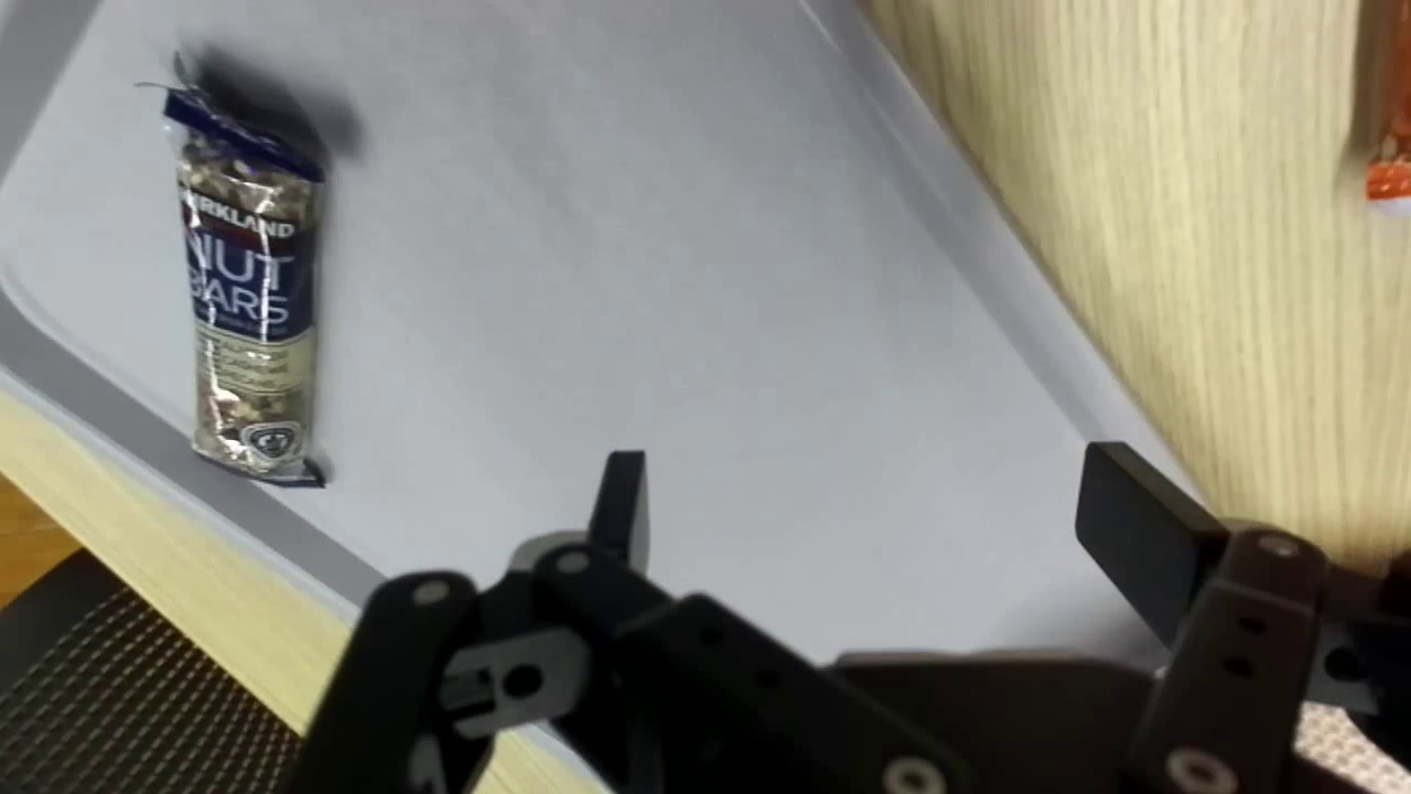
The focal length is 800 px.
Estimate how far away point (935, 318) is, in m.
0.227
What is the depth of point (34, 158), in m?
0.240
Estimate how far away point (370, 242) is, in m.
0.240
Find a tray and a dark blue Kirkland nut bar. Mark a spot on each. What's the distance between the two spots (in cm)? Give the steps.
Tray: at (674, 251), depth: about 22.6 cm
Dark blue Kirkland nut bar: at (247, 178), depth: about 21.5 cm
Offset in the image plane: about 11.5 cm
Depth offset = 22.6 - 21.5 = 1.1 cm
Distance = sqrt(offset in the image plane^2 + depth offset^2) = sqrt(11.5^2 + 1.1^2) = 11.6 cm
